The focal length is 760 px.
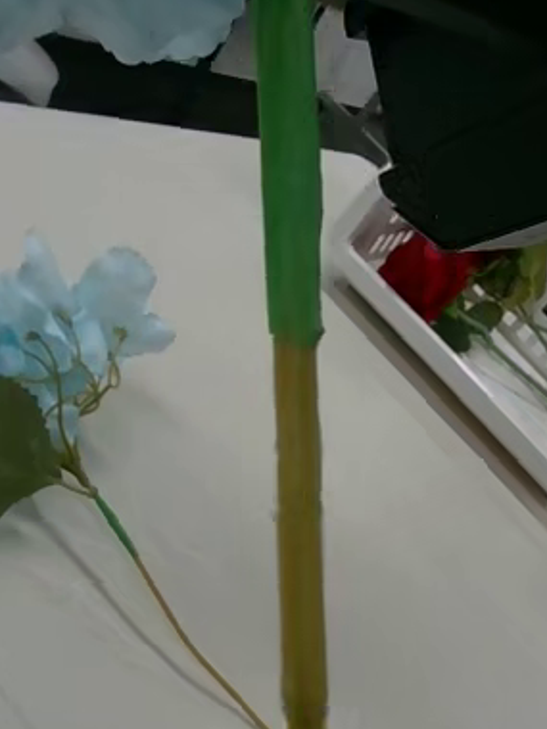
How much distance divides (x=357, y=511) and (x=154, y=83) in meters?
2.700

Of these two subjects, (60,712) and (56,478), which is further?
(56,478)

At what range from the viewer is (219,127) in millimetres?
3037

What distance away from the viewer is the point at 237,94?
3.409 meters

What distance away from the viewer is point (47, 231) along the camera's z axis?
20.95 inches

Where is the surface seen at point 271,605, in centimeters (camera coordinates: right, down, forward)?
(-0.1, 13.0, 39.6)

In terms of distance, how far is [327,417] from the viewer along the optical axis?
1.847 ft

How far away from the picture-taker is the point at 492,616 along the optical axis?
0.500m

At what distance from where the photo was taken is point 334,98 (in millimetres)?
4100

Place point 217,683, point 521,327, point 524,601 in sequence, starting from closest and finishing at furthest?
1. point 217,683
2. point 524,601
3. point 521,327

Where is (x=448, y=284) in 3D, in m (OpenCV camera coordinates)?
(0.165, -0.074, 0.714)

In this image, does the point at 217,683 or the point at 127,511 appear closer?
the point at 217,683

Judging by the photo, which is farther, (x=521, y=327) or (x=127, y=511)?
(x=521, y=327)

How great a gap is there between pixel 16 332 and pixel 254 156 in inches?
22.23

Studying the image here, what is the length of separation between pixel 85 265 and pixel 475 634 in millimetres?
360

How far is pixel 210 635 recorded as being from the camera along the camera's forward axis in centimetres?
36.1

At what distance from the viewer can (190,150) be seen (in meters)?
0.767

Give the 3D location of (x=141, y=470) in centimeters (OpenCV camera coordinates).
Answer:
(-7.2, 5.9, 41.7)

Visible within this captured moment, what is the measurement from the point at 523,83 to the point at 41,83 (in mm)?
2383

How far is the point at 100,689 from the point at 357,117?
395.8cm

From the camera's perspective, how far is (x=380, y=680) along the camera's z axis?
40.0 cm

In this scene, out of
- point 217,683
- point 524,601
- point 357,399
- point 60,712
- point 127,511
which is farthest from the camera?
point 357,399

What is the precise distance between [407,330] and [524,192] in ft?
1.888
